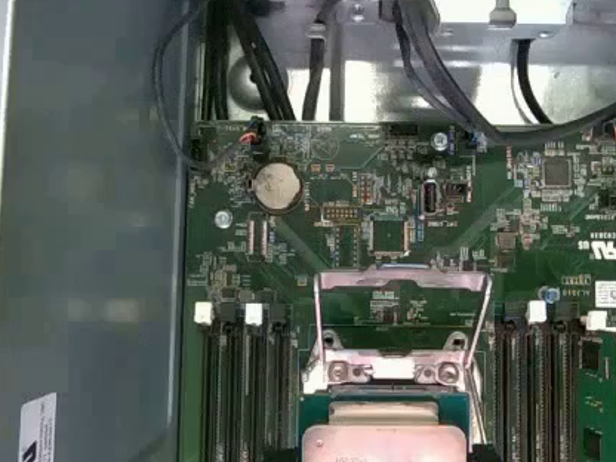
**Question:** Between the cpu cover near (406, 277) and the green motherboard near (544, 242), what's the distance? Give it in millimetres. Answer in JSON.
**Answer:** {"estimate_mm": 63}

**Question:** What is the distance between pixel (353, 295) and pixel (39, 327), measured point to point? Give it in millimetres. Answer in JSON.
**Answer:** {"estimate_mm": 135}

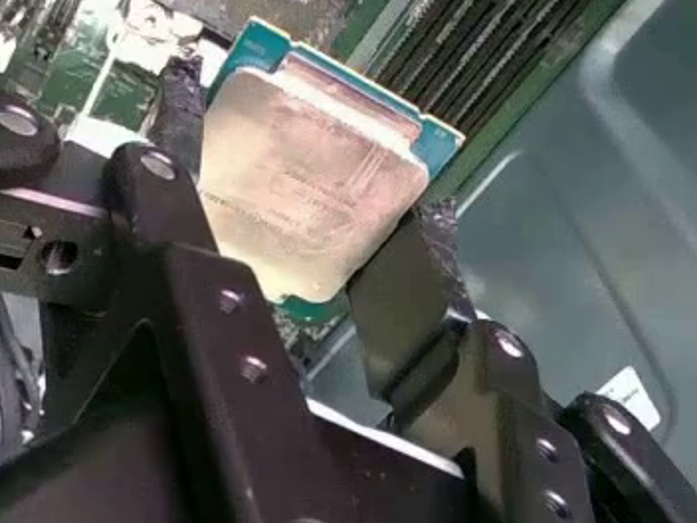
**Question:** Between the cpu near (311, 161) and pixel (82, 236), what's the distance? Give it in millimetres. Answer in JSON.
**Answer:** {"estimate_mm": 53}

**Question:** What is the distance between pixel (175, 214) and pixel (494, 272), measured point to point? Give it in millimetres. Answer in JSON.
**Answer:** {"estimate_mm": 185}

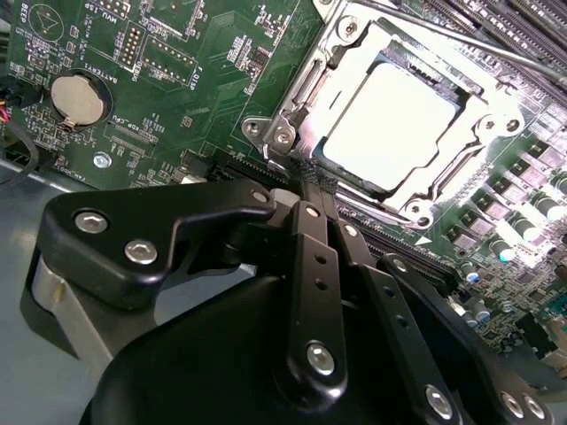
**Question:** Between pixel (454, 191) and the cpu cover near (306, 84), what's the distance? Give it in millimetres. Answer in JSON.
**Answer:** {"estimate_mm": 86}

**Question:** What is the distance between pixel (438, 113) and pixel (274, 81), measured point to point? Give it in millimetres. Answer in JSON.
**Answer:** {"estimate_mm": 66}

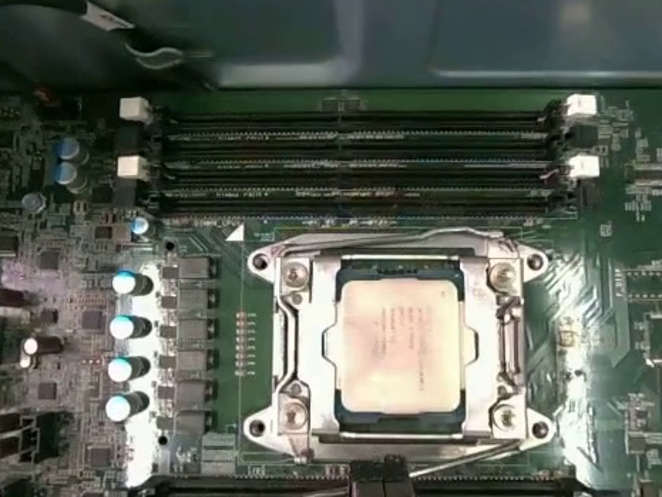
**Question:** Between the cpu cover near (400, 261) and pixel (53, 419), what's the distance? Give it in millimetres. Answer in JSON.
**Answer:** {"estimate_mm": 129}

**Question:** What is the distance between pixel (348, 30) and pixel (439, 148), measured point to point? Give it in millimetres. Answer in JSON.
**Answer:** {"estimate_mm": 51}

